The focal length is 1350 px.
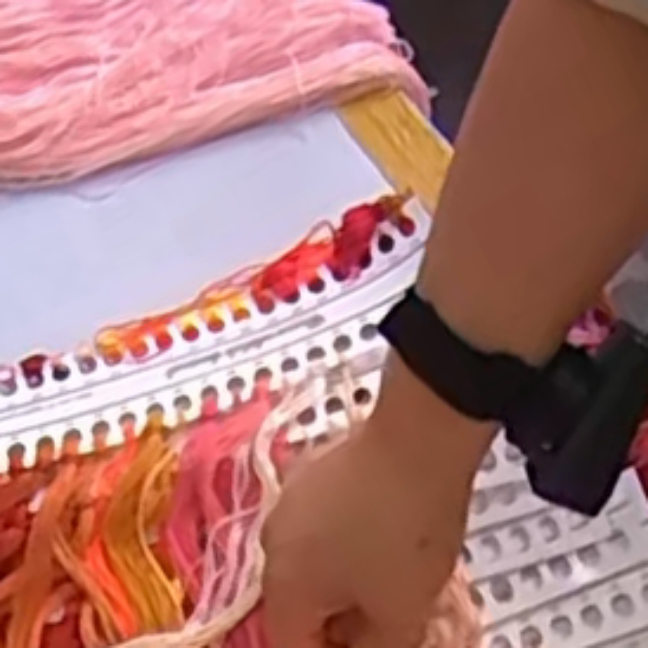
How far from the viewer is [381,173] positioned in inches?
30.89

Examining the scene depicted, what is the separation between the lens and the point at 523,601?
58.5 cm

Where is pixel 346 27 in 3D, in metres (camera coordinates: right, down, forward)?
(0.013, -0.177, 0.815)

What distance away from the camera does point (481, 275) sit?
0.465m

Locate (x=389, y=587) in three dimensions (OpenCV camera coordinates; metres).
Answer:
(0.025, 0.103, 0.525)

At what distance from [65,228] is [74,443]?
16.7cm

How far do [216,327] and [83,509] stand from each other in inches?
4.76

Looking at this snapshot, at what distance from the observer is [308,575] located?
1.759 feet

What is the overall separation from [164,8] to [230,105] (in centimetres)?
7.9

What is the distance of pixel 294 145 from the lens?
77.9 cm

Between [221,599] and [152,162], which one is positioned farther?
[152,162]

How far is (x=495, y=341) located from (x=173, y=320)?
242 millimetres

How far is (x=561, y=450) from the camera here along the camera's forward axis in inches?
19.90

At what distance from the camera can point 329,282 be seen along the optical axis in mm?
679

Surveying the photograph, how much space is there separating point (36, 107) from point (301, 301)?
0.202 m

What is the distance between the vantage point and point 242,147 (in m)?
0.776

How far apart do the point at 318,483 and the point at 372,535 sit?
3.3cm

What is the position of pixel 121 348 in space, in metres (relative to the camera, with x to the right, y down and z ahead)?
(-0.102, 0.013, 0.676)

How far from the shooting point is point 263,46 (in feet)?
2.617
